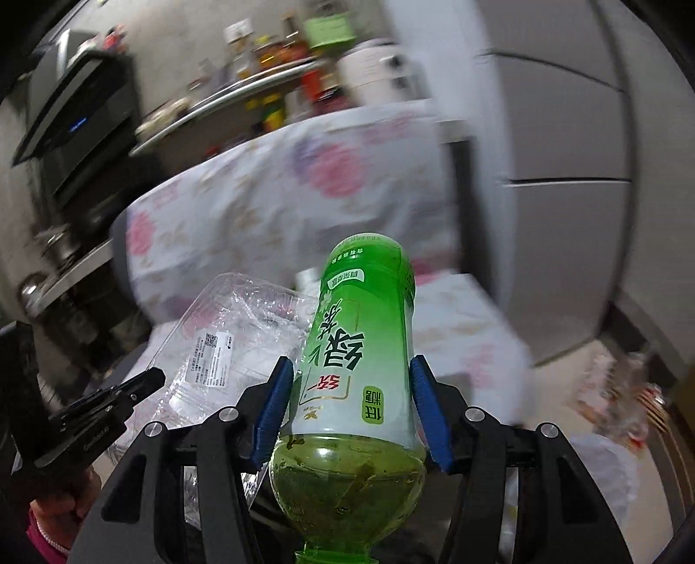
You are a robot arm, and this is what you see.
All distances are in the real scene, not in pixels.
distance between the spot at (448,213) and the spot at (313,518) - 503 millimetres.
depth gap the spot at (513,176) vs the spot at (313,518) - 336 millimetres.
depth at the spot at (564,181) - 402 millimetres.
